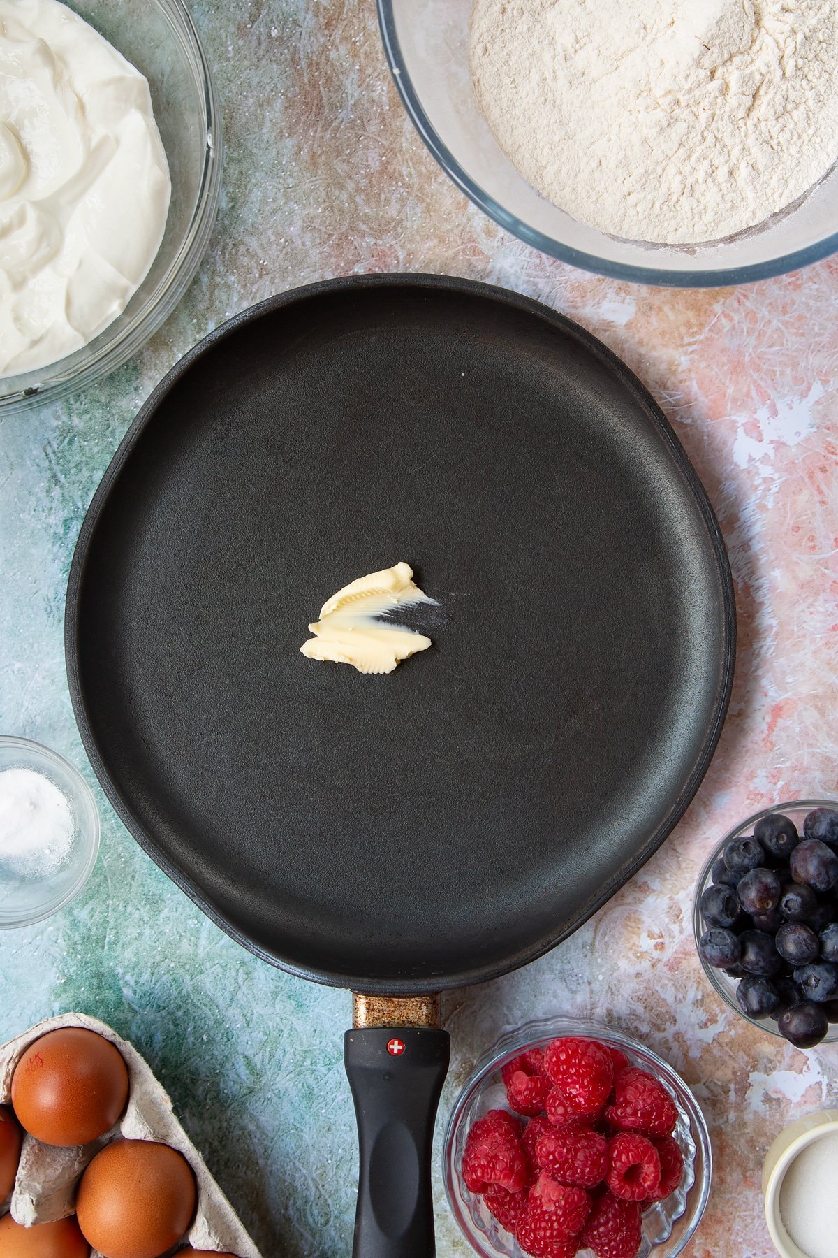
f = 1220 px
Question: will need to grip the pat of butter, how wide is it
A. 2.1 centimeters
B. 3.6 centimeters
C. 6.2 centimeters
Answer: B

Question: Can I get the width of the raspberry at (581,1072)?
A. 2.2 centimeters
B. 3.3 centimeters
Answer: A

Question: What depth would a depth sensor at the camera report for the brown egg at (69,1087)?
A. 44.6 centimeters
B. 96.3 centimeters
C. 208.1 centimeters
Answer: A

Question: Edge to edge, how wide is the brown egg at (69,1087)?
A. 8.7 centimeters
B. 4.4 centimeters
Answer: B

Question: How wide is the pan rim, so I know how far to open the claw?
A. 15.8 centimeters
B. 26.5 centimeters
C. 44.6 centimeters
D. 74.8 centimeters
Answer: B

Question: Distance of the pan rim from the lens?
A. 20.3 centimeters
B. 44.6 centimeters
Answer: B

